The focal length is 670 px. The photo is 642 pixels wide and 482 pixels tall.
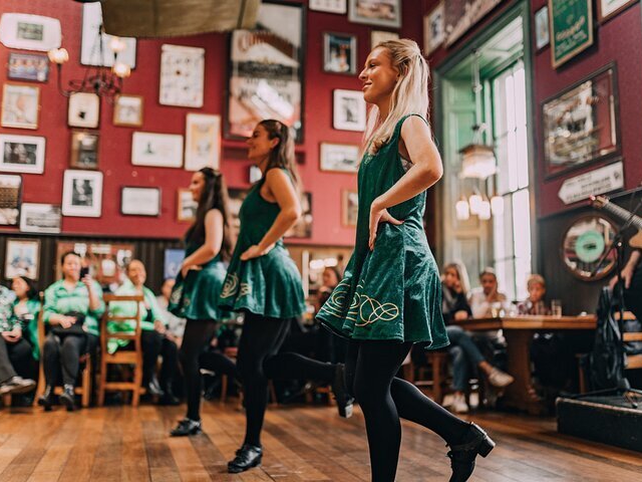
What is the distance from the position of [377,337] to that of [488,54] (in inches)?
256

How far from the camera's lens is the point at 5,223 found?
23.3 feet

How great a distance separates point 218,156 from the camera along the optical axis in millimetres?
7744

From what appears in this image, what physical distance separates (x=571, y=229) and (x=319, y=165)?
3.28 m

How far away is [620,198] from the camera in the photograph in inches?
196

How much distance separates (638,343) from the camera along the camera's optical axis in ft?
14.3

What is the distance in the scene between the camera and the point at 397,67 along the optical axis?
5.75 feet

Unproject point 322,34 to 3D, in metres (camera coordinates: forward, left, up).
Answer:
(8.25, -0.02, 2.53)

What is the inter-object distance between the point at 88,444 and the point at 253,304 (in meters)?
1.33

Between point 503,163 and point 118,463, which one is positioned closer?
point 118,463

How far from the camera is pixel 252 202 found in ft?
8.99

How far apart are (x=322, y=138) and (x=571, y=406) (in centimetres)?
518

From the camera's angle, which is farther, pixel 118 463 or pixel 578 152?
pixel 578 152

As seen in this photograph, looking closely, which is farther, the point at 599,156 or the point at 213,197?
the point at 599,156

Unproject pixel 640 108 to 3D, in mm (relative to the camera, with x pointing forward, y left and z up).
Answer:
(4892, -2332, 963)

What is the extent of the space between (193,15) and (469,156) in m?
3.20

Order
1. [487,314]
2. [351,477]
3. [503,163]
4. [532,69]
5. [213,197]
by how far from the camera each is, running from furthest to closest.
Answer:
[503,163], [532,69], [487,314], [213,197], [351,477]

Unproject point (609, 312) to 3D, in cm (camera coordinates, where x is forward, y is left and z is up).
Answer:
(409, -176, -44)

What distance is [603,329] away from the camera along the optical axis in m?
4.08

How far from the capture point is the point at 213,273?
331 cm

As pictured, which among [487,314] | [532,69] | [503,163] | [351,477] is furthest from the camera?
[503,163]

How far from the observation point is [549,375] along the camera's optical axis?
16.5 ft

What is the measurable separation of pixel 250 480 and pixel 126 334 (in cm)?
326
